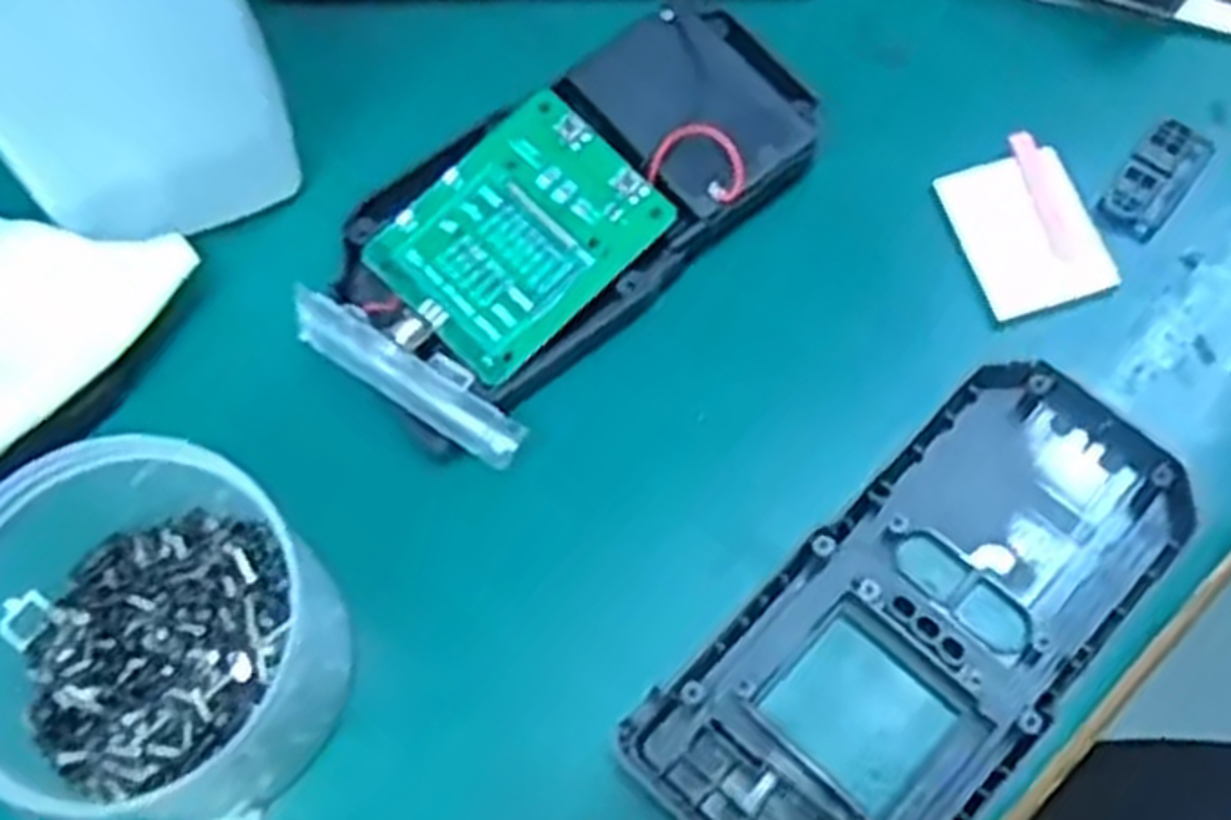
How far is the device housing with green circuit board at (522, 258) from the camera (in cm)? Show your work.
Edge pixels: (376, 391), (744, 27)
Real size ≈ 11.5 cm
Size in the image = √((744 − 376)² + (391 − 27)²) = 518 px
Focal length ≈ 1340 px
Distance from the camera = focal length × real size ÷ size in the image = 1340 × 11.5 ÷ 518 = 29.7 cm
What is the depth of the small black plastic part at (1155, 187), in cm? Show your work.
Edge pixels: (1190, 127), (1116, 230)
Real size ≈ 2.9 cm
Size in the image = √((1190 − 1116)² + (230 − 127)²) = 127 px
Distance from the camera = focal length × real size ÷ size in the image = 1340 × 2.9 ÷ 127 = 30.6 cm
